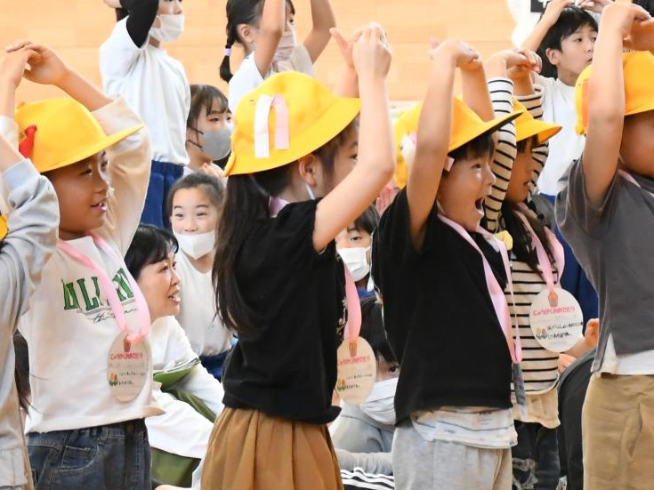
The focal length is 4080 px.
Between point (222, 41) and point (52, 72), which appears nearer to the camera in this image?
point (52, 72)

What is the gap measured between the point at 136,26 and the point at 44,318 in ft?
26.8

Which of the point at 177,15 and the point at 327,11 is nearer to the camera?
the point at 327,11

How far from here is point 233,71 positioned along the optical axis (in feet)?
53.8

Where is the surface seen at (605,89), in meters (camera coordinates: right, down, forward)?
(0.69, -0.39, 10.12)

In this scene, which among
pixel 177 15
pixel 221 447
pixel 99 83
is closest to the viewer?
pixel 221 447

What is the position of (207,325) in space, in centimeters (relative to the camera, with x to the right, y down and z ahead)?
(-40, 27, 1385)

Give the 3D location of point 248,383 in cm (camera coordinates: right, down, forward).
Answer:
(-17, 31, 909)

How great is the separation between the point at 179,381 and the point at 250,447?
358cm

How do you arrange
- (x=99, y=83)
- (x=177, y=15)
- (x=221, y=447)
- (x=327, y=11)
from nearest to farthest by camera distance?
1. (x=221, y=447)
2. (x=327, y=11)
3. (x=177, y=15)
4. (x=99, y=83)

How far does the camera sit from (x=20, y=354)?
974 cm

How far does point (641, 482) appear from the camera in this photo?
1035cm

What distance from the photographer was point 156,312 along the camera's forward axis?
435 inches

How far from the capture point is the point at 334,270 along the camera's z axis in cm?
914

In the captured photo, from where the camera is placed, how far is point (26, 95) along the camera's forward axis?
90.7 ft

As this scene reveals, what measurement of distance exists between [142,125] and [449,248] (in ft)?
2.89

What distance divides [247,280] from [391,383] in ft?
13.5

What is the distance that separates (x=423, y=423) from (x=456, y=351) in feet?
0.62

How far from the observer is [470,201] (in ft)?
31.7

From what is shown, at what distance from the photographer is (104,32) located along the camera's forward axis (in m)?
28.1

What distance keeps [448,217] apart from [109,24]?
60.6 feet

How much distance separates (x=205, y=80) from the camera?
90.1 ft
